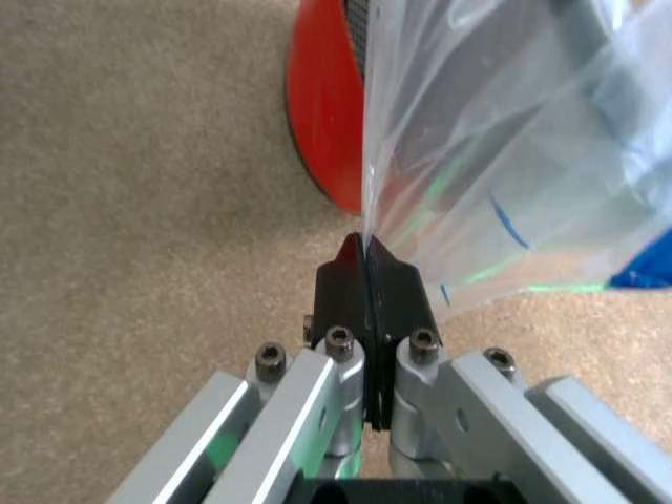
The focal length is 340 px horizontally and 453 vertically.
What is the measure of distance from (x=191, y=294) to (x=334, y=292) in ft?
0.827

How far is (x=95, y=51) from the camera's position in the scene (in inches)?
12.71

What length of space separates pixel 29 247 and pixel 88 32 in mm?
159

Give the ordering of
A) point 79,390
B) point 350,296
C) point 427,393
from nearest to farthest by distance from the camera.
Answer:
point 427,393
point 350,296
point 79,390

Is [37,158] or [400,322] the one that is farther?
[37,158]

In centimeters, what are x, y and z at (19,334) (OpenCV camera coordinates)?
(-26.2, 5.1, 28.5)

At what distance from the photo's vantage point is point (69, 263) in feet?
0.986

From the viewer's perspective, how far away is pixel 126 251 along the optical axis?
0.315m

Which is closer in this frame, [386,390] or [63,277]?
[386,390]

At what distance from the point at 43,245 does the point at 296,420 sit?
337 millimetres

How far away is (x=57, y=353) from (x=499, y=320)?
0.457 metres

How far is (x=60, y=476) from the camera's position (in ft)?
0.926

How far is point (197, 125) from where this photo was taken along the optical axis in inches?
13.62

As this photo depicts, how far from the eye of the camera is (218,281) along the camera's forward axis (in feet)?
1.100

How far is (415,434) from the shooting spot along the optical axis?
0.095 m

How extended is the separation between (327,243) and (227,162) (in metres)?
0.121

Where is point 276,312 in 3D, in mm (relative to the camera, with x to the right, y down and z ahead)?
(-57, 45, 348)

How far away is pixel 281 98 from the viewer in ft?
1.232

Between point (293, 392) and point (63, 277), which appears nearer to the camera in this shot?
point (293, 392)

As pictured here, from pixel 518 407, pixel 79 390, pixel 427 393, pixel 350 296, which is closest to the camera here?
pixel 518 407

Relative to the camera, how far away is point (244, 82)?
0.364 metres

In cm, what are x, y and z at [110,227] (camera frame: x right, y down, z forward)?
(-20.4, -1.8, 31.4)

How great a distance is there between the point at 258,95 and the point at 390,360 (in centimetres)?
32.2
